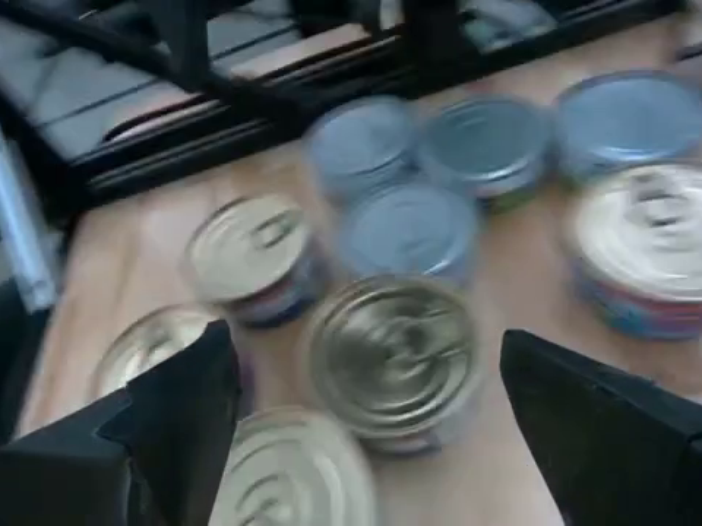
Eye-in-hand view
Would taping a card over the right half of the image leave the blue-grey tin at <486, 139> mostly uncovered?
no
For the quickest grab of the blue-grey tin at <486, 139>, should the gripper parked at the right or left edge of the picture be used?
right
